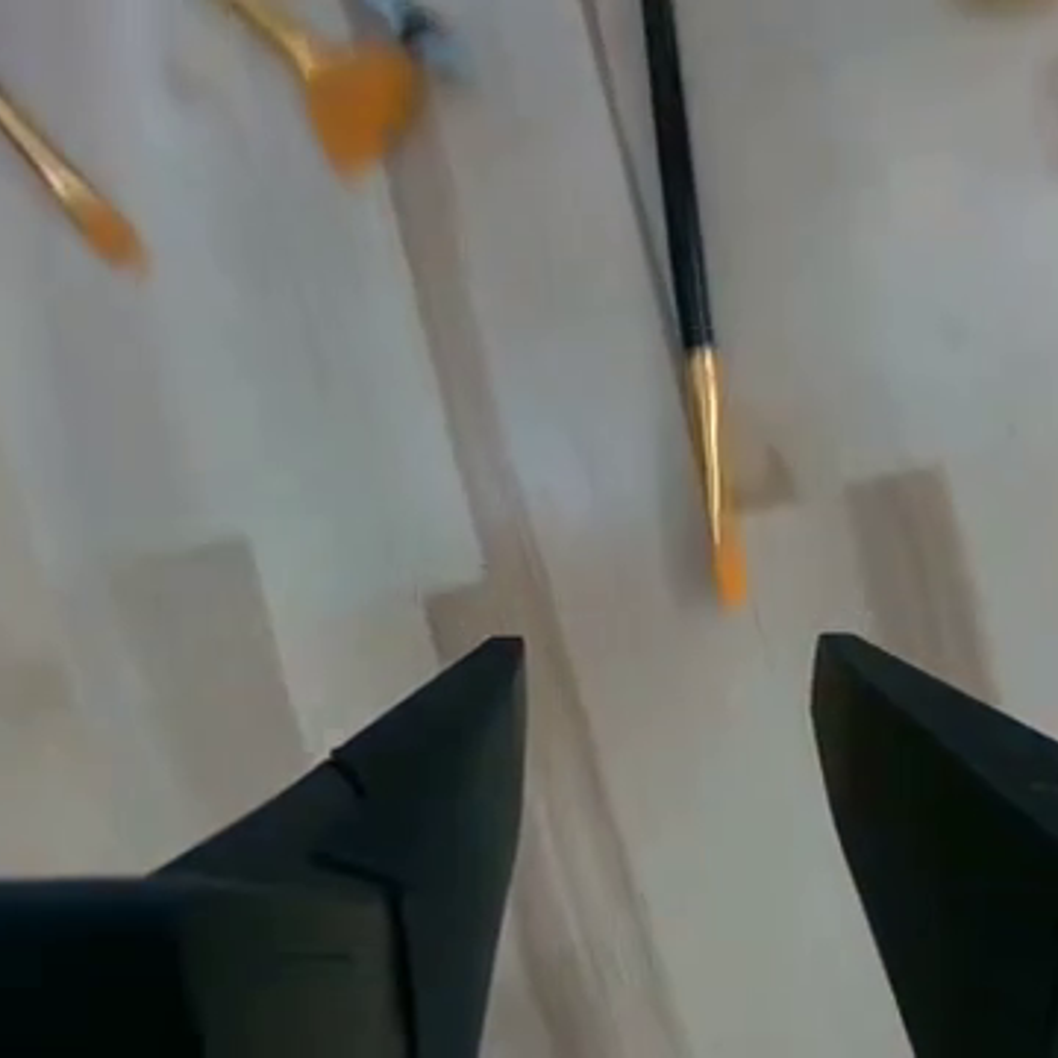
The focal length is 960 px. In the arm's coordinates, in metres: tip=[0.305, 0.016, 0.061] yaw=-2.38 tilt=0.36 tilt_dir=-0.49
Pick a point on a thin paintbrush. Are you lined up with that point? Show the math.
Thin paintbrush: at (107, 230)
Going straight down, the gripper lands at: (701, 614)
Error right in the picture ≈ -0.116 m
Error up in the picture ≈ 0.073 m
Picture right, in the arm's axes = (cos(yaw), sin(yaw)) = (cos(-2.38), sin(-2.38)) = (-0.724, -0.690)
Picture up, in the arm's axes = (-sin(yaw), cos(yaw)) = (0.690, -0.724)
Move = error right × picture right + error up × picture up = -0.116 × (-0.724, -0.690) + 0.073 × (0.690, -0.724) = (0.134, 0.027) m
Target = tip + move = (0.305, 0.016) + (0.134, 0.027) = (0.439, 0.043) m
Distance to move = √(0.134² + 0.027²) = 0.137 m
Lined up (within 0.02 m)? 0.137 ≥ 0.02, so no
